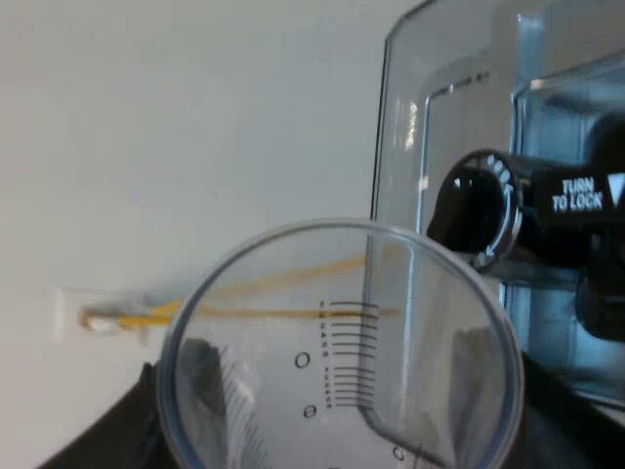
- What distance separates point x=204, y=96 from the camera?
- 83.6 cm.
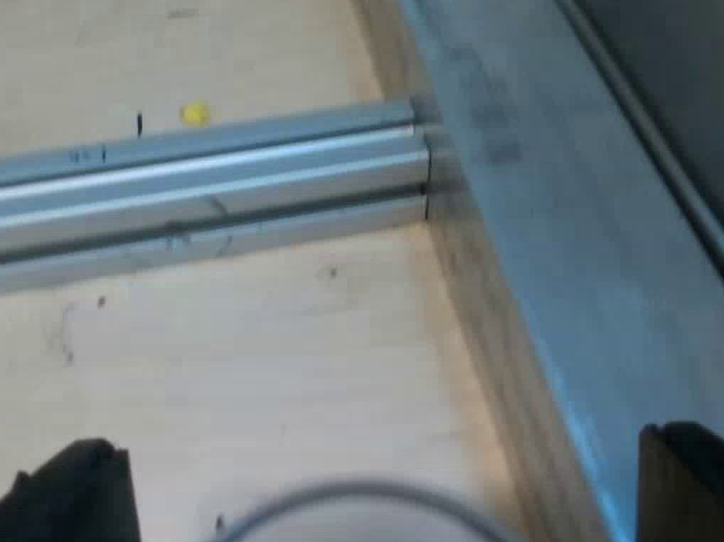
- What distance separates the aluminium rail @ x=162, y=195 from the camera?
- 25.8 cm.
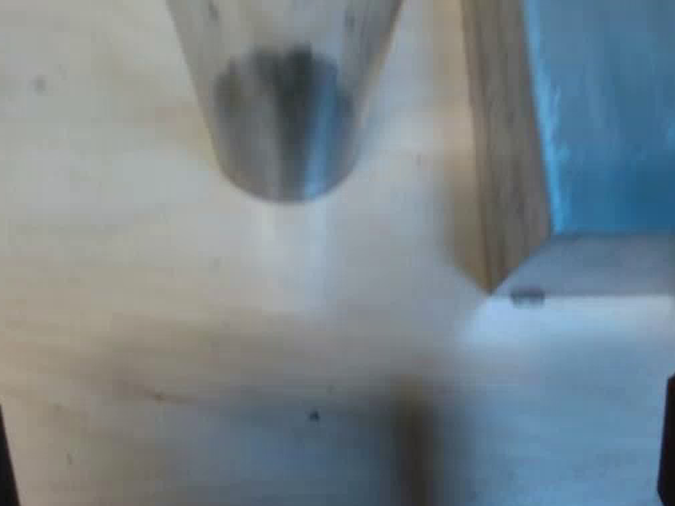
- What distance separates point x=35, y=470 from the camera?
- 19.1 cm.
